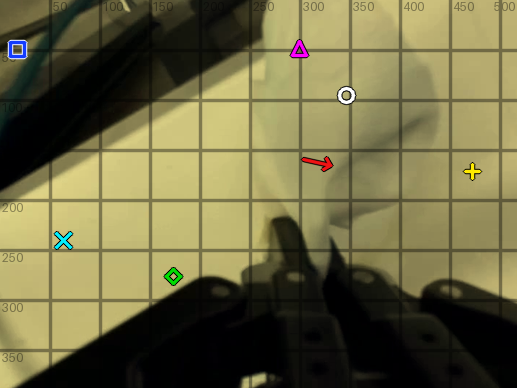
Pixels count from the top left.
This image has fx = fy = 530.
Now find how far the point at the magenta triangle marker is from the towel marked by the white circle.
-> 0.02 metres
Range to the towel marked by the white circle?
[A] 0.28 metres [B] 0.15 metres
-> B
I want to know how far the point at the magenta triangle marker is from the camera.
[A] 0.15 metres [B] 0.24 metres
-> A
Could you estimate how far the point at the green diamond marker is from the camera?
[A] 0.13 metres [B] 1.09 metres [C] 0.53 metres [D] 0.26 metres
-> D
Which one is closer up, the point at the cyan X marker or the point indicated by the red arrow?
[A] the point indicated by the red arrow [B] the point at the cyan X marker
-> A
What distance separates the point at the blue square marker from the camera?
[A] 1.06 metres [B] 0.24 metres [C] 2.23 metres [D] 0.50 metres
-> A
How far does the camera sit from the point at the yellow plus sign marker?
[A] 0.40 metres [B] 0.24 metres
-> B
